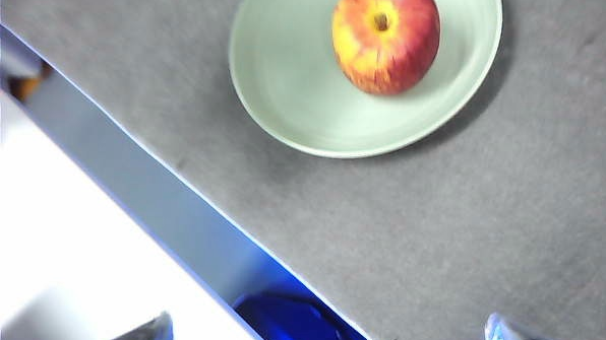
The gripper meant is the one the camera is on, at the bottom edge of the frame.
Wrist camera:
> My fingers vs the green plate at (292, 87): how far apart, left to right? Give it in centimeters.
3.2 to the left
> Is the green plate higher or lower than the gripper's aim point in the wrist camera, and by what distance? Give it in centimeters.
5.3 up
> What's the horizontal offset of the apple from the tool tip in this view? Give it in centimeters.
3.2 to the right
> what depth is the green plate at
Give it in centimeters. Number only.
36.6
> How far must I push the gripper forward so the fingertips line up with the apple? Give it in centimeters. Number only.
19.4
> Find how much the apple is above or below the end effector axis, per the wrist camera. Give it in centimeters.
8.6 up
